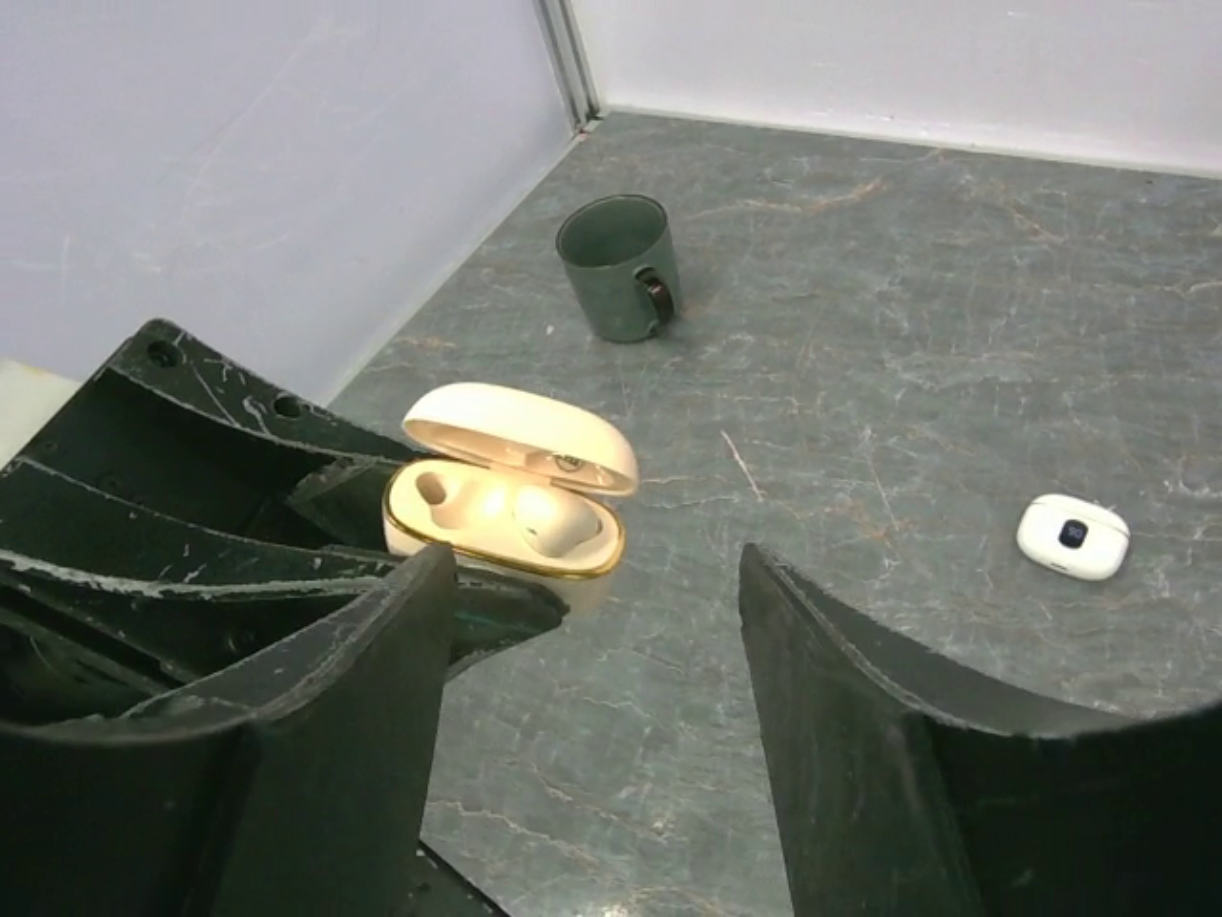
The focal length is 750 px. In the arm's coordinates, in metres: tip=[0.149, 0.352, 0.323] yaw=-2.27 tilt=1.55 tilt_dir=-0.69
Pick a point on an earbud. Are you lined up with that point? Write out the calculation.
Earbud: at (558, 520)
Going straight down, the gripper lands at: (767, 864)
Error right in the image ≈ -0.008 m
Error up in the image ≈ 0.011 m
Image right, in the arm's axes = (cos(yaw), sin(yaw)) = (cos(-2.27), sin(-2.27)) = (-0.644, -0.765)
Image up, in the arm's axes = (-sin(yaw), cos(yaw)) = (0.765, -0.644)
Move = error right × image right + error up × image up = -0.008 × (-0.644, -0.765) + 0.011 × (0.765, -0.644) = (0.014, -0.001) m
New position = tip + move = (0.149, 0.352) + (0.014, -0.001) = (0.163, 0.351) m
Length of the move = √(0.014² + (-0.001)²) = 0.014 m
Lined up (within 0.02 m)? 0.014 < 0.02, so yes
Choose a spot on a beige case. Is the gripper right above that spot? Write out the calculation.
Beige case: at (506, 438)
Going straight down, the gripper lands at: (767, 864)
Error right in the image ≈ -0.015 m
Error up in the image ≈ 0.024 m
Image right, in the arm's axes = (cos(yaw), sin(yaw)) = (cos(-2.27), sin(-2.27)) = (-0.644, -0.765)
Image up, in the arm's axes = (-sin(yaw), cos(yaw)) = (0.765, -0.644)
Move = error right × image right + error up × image up = -0.015 × (-0.644, -0.765) + 0.024 × (0.765, -0.644) = (0.028, -0.004) m
New position = tip + move = (0.149, 0.352) + (0.028, -0.004) = (0.177, 0.348) m
Length of the move = √(0.028² + (-0.004)²) = 0.028 m
Lined up (within 0.02 m)? 0.028 ≥ 0.02, so no
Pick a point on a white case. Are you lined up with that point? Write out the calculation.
White case: at (1093, 562)
Going straight down, the gripper lands at: (767, 864)
Error right in the image ≈ 0.200 m
Error up in the image ≈ 0.135 m
Image right, in the arm's axes = (cos(yaw), sin(yaw)) = (cos(-2.27), sin(-2.27)) = (-0.644, -0.765)
Image up, in the arm's axes = (-sin(yaw), cos(yaw)) = (0.765, -0.644)
Move = error right × image right + error up × image up = 0.200 × (-0.644, -0.765) + 0.135 × (0.765, -0.644) = (-0.026, -0.240) m
New position = tip + move = (0.149, 0.352) + (-0.026, -0.240) = (0.123, 0.112) m
Length of the move = √((-0.026)² + (-0.240)²) = 0.241 m
Lined up (within 0.02 m)? 0.241 ≥ 0.02, so no
